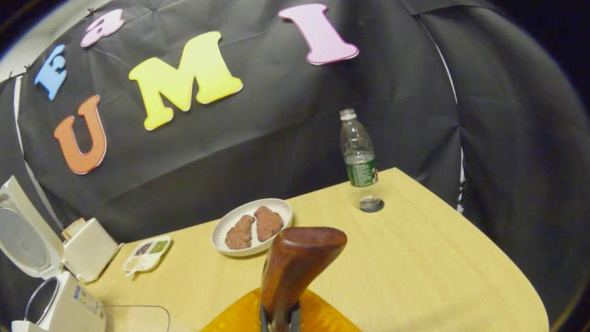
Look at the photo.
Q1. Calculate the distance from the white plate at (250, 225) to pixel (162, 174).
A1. They're about 381 millimeters apart.

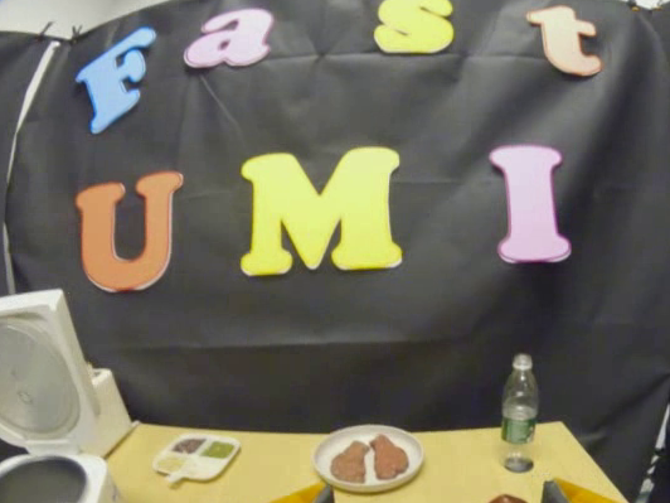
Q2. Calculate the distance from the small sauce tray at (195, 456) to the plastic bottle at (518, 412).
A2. They're about 595 millimeters apart.

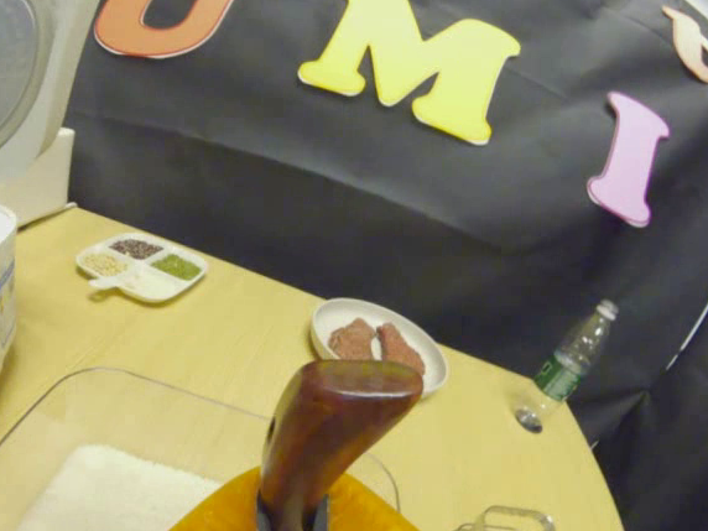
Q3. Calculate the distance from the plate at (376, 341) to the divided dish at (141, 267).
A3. They're about 336 millimeters apart.

